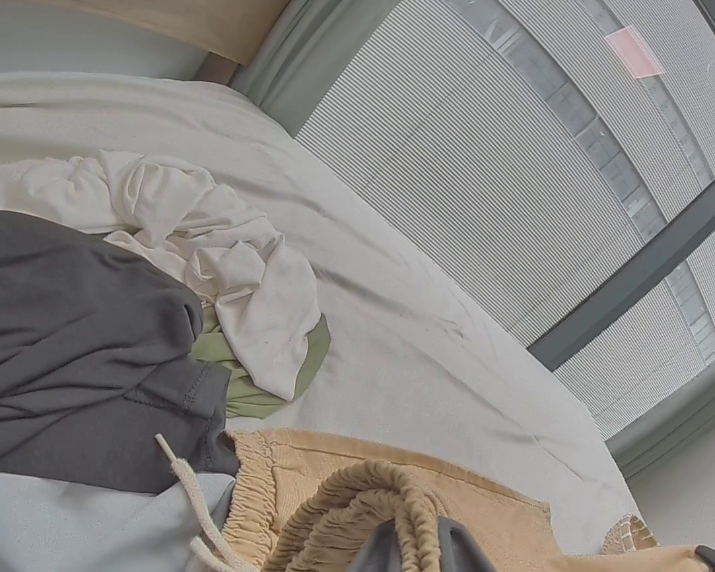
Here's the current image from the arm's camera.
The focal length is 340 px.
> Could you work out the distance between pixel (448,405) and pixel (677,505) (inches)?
74.4
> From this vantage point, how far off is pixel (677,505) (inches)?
41.7
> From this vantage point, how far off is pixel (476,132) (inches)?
43.7
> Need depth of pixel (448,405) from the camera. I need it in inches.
18.0
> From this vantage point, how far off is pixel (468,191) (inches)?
46.5
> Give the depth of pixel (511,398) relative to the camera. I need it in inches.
25.7
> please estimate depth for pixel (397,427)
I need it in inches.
14.0
